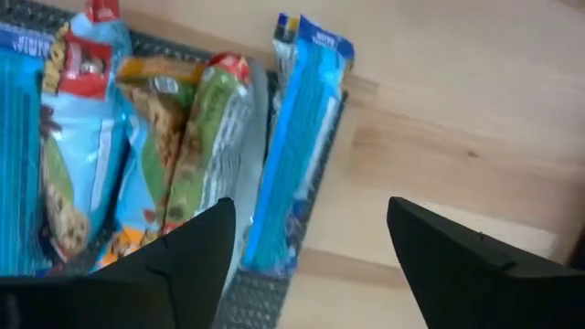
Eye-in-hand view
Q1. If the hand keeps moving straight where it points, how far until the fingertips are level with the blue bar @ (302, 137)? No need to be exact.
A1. Measured along the approach axis, the fingertips are short of the blue bar @ (302, 137) by 4 cm.

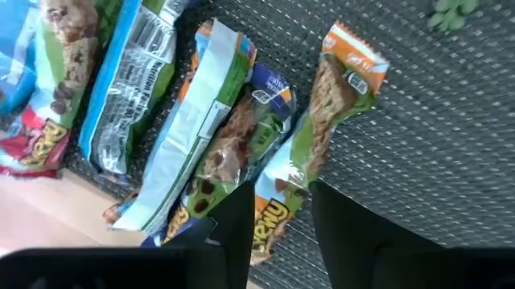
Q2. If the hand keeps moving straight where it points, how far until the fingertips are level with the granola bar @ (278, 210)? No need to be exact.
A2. Measured along the approach axis, the fingertips are short of the granola bar @ (278, 210) by 2 cm.

